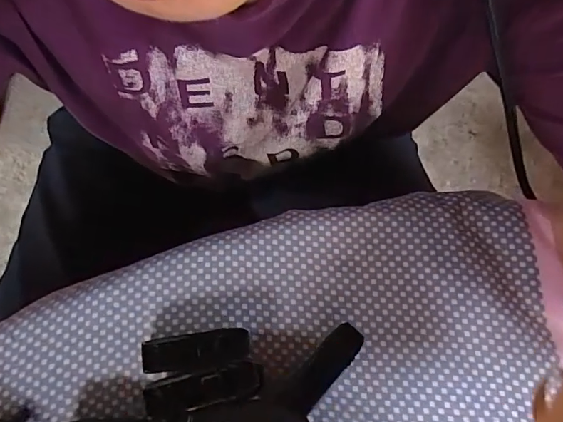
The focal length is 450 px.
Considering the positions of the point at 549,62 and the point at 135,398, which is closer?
the point at 549,62

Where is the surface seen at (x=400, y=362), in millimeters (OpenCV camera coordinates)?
(65, 82, 244)

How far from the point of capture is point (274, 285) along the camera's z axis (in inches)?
9.98

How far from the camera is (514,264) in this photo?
0.841ft

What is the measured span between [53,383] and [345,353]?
156 millimetres

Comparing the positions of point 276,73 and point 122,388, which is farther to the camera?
point 276,73

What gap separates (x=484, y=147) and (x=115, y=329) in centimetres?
108.1

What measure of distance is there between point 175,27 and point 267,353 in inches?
7.01

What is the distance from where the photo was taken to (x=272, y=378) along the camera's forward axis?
239 millimetres

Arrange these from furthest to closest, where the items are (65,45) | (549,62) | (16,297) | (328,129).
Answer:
(16,297)
(328,129)
(65,45)
(549,62)

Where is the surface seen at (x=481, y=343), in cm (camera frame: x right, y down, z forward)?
(10.8, 7.1, 24.3)

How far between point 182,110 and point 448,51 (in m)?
0.16

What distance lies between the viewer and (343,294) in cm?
25.3

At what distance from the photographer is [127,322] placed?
0.816ft

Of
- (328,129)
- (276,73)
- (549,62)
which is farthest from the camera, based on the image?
(328,129)

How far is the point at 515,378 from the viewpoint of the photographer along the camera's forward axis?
23.8cm

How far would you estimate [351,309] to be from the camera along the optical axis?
0.825 ft

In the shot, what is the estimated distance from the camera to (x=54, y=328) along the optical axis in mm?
247

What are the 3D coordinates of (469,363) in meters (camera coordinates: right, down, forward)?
(0.102, 0.082, 0.243)

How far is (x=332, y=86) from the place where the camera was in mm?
254

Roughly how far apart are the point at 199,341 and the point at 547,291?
0.19 m

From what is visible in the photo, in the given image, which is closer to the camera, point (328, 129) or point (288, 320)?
point (288, 320)

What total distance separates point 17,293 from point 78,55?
0.891ft
